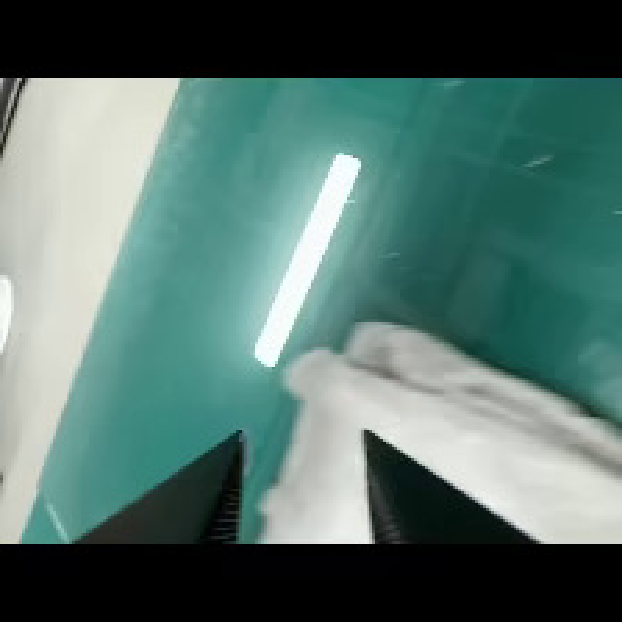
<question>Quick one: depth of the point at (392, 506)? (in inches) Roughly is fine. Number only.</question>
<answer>6</answer>
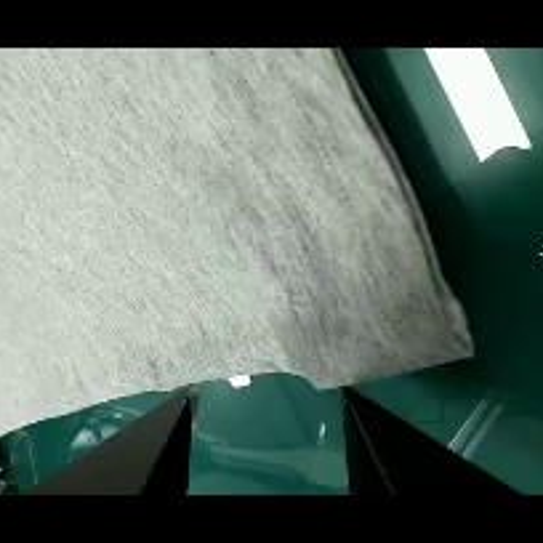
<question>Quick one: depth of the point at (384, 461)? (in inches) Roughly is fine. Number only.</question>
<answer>6</answer>
